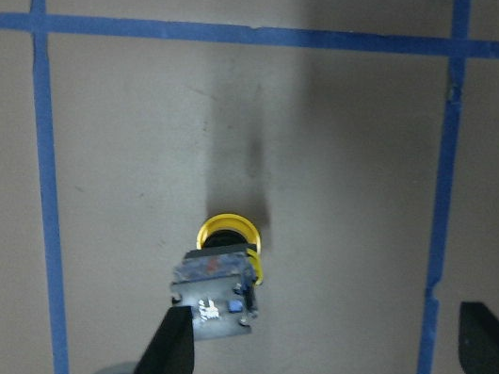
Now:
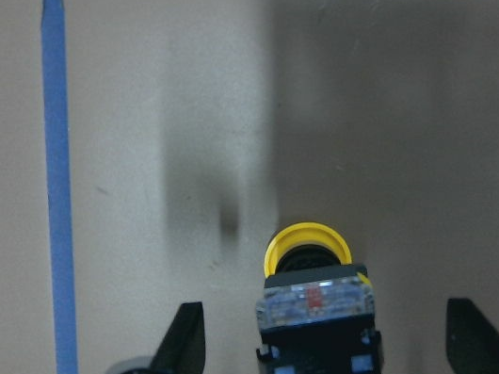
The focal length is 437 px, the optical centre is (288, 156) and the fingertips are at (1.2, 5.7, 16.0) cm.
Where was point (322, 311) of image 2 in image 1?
[212, 273]
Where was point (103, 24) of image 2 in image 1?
[76, 71]
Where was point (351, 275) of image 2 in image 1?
[240, 251]
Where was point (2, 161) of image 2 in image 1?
[6, 167]
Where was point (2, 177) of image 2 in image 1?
[7, 178]
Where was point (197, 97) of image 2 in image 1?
[145, 123]
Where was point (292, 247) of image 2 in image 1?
[215, 231]
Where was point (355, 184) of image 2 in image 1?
[262, 186]
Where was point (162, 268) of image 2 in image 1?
[124, 245]
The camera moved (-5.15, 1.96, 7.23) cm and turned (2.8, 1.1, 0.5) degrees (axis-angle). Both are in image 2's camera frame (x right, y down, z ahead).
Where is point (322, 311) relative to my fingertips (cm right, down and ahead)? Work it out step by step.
In image 1: (212, 273)
Lens distortion: small
With the camera's turn undone = (212, 273) rotated by (-2.8, -1.1, -0.5) degrees = (203, 297)
Shift in x = 203 - 322 = -119 px
Pixels from centre = 203 - 288 = -85 px
Depth = (focal length * move right - pixels from centre * move ahead) / shift = (437 * (-5.15) - (-85) * 7.23) / (-119) = (-2250.55 - (-614.55)) / (-119) = -1636 / (-119) = 13.7 cm
Right of the camera = (x - centre x) * depth / focal length = (322 - 288) * 13.7 / 437 = 1.1 cm
Down from the camera = (y - centre y) * depth / focal length = (311 - 156) * 13.7 / 437 = 4.9 cm
Offset = (right, down, depth) - fingertips = (1.1, 4.9, 13.7) - (1.2, 5.7, 16.0) = (-0.1, -0.8, -2.3) cm
Between the fingers? maybe
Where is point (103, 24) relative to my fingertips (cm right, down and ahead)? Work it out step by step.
In image 1: (76, 71)
Lens distortion: small
With the camera's turn undone = (76, 71) rotated by (-2.8, -1.1, -0.5) degrees = (67, 94)
Shift in y = 94 - 24 = 70 px
Pixels from centre = 94 - 156 = -62 px
Depth = (focal length * move down - pixels from centre * move ahead) / shift = (437 * 1.96 - (-62) * 7.23) / 70 = (856.52 - (-448.26)) / 70 = 1304.78 / 70 = 18.6 cm
Right of the camera = (x - centre x) * depth / focal length = (103 - 288) * 18.6 / 437 = -7.9 cm
Down from the camera = (y - centre y) * depth / focal length = (24 - 156) * 18.6 / 437 = -5.6 cm
Offset = (right, down, depth) - fingertips = (-7.9, -5.6, 18.6) - (1.2, 5.7, 16.0) = (-9.1, -11.3, 2.6) cm
Between the fingers? no
